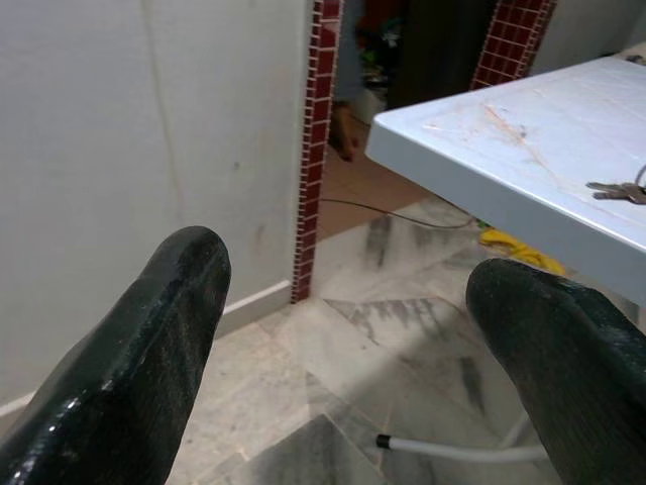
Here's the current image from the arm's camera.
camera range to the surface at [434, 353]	104.8 centimetres.
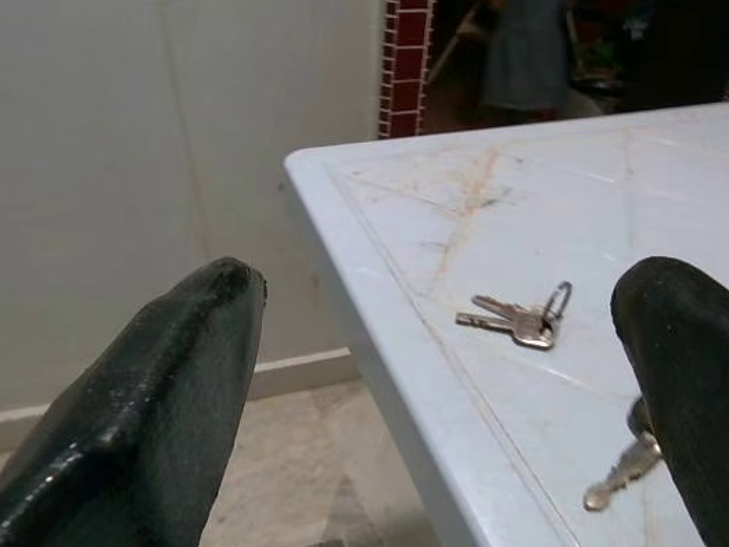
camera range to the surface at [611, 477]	21.6 centimetres.
